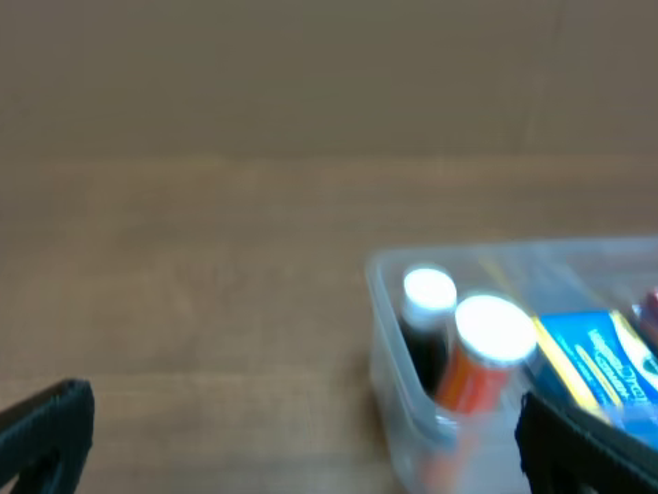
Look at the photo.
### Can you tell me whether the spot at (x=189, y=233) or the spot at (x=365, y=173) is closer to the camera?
the spot at (x=189, y=233)

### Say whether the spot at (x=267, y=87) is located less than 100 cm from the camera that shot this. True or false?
true

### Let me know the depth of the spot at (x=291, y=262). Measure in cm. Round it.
44 cm

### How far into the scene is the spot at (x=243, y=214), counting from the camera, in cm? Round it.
51 cm

